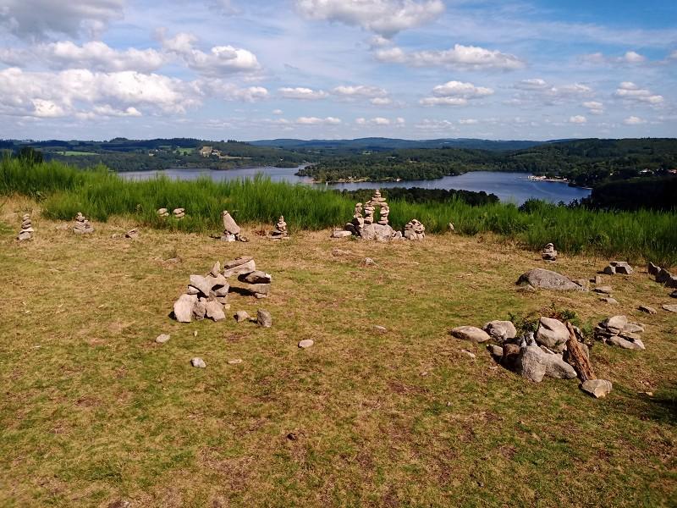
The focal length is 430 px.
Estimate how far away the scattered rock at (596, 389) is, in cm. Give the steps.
Opposite edges: (580, 387), (612, 387)
True size ≈ 33.8 cm
Size in the image = 612 − 580 = 32 px
Distance from the camera = focal length × true size / size in the image = 430 × 33.8 / 32 = 454.2 cm
